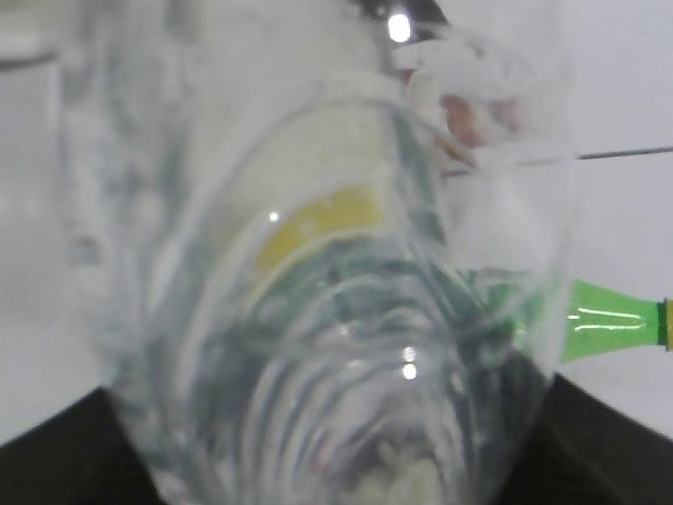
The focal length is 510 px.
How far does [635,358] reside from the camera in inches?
14.55

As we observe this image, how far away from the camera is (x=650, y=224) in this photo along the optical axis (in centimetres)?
37.9

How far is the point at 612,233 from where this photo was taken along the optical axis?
1.260 feet

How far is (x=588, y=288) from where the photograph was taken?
301 mm

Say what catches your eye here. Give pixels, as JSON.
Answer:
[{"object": "bottle", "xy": [337, 317]}]

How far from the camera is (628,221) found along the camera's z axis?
384mm

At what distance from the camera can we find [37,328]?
0.648ft

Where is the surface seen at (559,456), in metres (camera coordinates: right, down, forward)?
(0.027, 0.027, 0.063)

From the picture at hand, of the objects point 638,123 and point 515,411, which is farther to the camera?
point 638,123

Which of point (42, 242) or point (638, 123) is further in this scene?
point (638, 123)

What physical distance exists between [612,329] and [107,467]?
0.294 meters

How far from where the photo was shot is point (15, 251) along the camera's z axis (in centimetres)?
19.2

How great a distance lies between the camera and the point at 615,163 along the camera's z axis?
39.7 cm

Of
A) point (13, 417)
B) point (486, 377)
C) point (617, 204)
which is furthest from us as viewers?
point (617, 204)

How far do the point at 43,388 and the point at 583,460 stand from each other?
0.655 ft

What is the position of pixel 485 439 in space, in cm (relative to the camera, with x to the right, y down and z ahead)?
(2.4, 3.4, 8.6)
